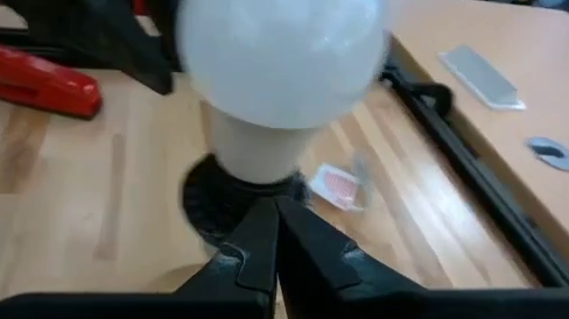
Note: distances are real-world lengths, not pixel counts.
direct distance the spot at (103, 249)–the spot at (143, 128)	0.174 m
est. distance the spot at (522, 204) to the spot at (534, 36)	0.667 m
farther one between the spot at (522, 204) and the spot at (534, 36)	the spot at (534, 36)
